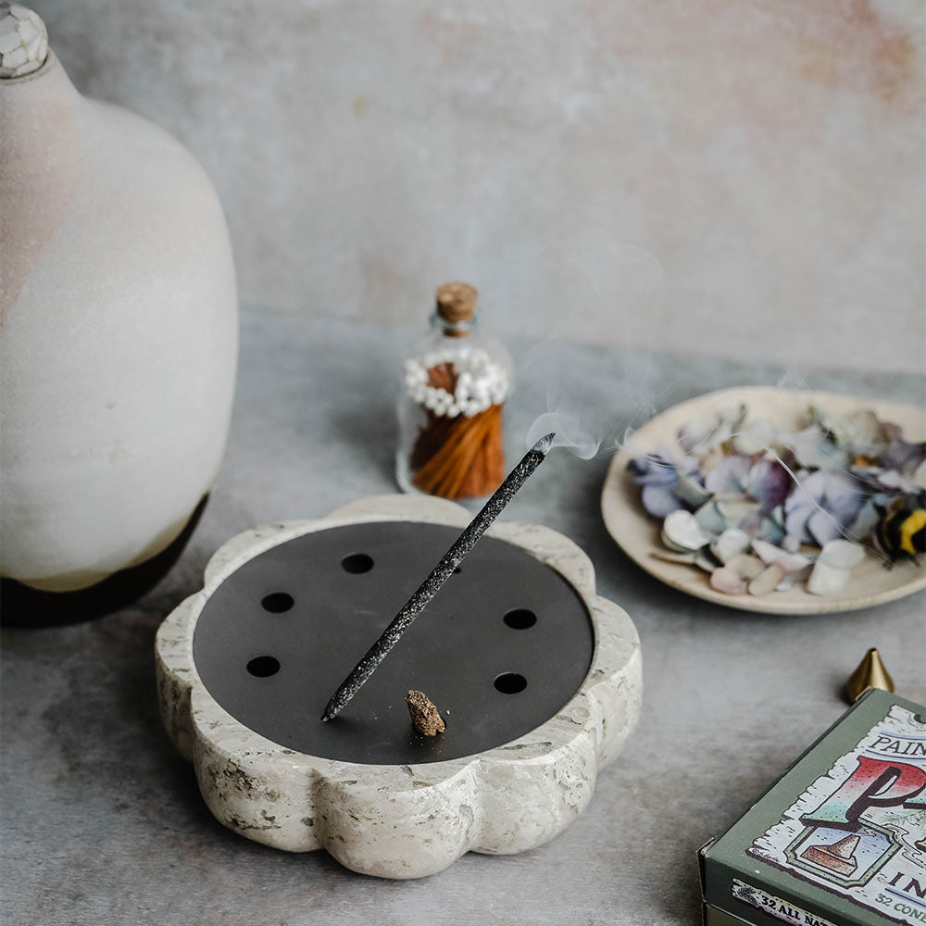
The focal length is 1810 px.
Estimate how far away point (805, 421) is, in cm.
77.1
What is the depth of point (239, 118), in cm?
88.3
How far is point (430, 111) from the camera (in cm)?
85.7
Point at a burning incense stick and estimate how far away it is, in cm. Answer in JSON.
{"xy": [438, 576], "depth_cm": 57.2}
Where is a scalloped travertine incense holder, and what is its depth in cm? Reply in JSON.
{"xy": [460, 651], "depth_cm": 60.9}
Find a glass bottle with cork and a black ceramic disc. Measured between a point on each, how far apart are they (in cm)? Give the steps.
Glass bottle with cork: pixel (453, 403), depth ≈ 73.4 cm
Black ceramic disc: pixel (443, 655), depth ≈ 60.7 cm
Gap across the image ≈ 8.9 cm
Depth gap = 73.4 − 60.7 = 12.7 cm
Distance = √(gap across the image² + depth gap²) = √(8.9² + 12.7²) = 15.5 cm
